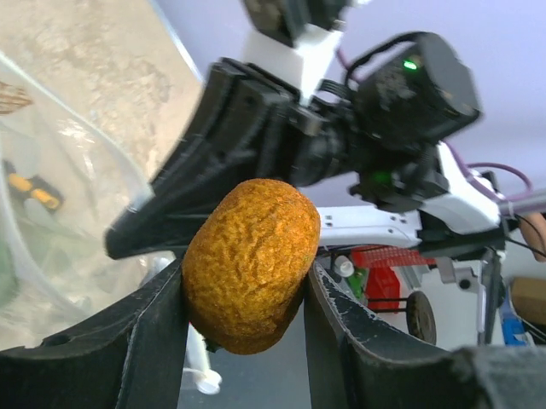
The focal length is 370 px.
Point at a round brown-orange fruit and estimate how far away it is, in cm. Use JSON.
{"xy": [252, 246], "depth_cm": 12.0}
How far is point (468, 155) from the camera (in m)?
0.666
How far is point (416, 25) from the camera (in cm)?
57.1
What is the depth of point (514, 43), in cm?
53.9
